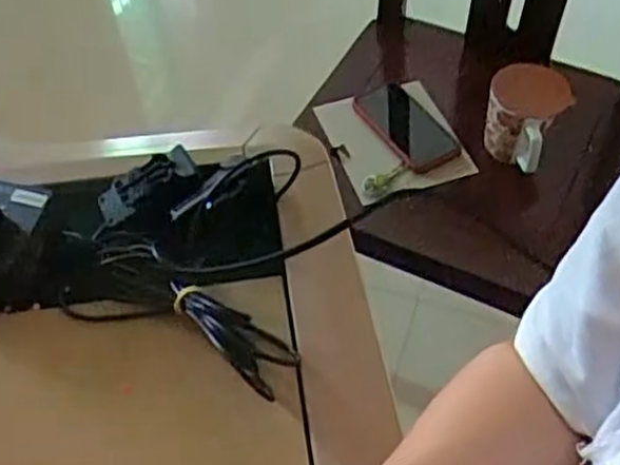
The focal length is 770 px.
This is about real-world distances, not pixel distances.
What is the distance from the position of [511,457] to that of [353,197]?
71.7cm

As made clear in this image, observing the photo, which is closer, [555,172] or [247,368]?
[247,368]

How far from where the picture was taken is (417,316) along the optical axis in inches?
54.14

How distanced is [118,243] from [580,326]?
0.327 m

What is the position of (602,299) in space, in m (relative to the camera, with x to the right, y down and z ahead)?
(0.127, 0.029, 0.330)

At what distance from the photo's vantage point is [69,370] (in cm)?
50.1

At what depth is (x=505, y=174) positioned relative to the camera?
1.073 meters

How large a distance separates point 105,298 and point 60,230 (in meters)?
0.063

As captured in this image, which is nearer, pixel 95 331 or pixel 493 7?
pixel 95 331

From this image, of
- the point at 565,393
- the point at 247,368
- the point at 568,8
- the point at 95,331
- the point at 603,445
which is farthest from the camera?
the point at 568,8

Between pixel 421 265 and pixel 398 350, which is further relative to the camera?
pixel 398 350

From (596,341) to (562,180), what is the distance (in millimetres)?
863

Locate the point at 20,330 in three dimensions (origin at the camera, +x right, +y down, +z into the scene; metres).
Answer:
(-0.195, 0.066, 0.520)

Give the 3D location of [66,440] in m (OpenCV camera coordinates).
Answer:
(-0.154, 0.132, 0.486)

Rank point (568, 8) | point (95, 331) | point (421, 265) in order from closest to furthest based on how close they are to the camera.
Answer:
1. point (95, 331)
2. point (421, 265)
3. point (568, 8)

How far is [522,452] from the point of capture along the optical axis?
14.54 inches

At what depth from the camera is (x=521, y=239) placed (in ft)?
3.770

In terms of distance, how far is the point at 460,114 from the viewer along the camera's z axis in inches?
43.38

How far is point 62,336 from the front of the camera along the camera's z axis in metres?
0.514

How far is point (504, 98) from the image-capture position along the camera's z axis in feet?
3.175

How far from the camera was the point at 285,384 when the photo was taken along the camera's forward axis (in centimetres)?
47.0

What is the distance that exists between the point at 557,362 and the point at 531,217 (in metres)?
0.796

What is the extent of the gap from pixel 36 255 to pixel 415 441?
291 mm
